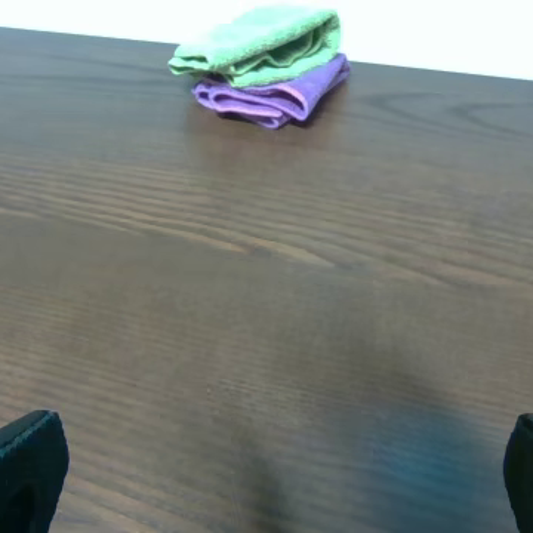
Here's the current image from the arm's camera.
From the gripper's perspective, how far above or below its aim is the green cloth at [280, 42]?
Options: 6.4 centimetres down | 6.4 centimetres up
6.4 centimetres up

How far must the arm move sideways so the gripper is aligned with the purple cloth at [270, 104]?
1.1 centimetres left.

What distance along the pointing axis separates the jaws from the green cloth at [280, 42]?
Options: 11.9 centimetres | 18.1 centimetres | 27.4 centimetres | 41.4 centimetres
41.4 centimetres

How far forward, along the gripper's axis, is the purple cloth at [270, 104] from the tips of the jaws?
Options: 84.2 centimetres | 38.9 centimetres | 18.0 centimetres | 182.1 centimetres
38.9 centimetres

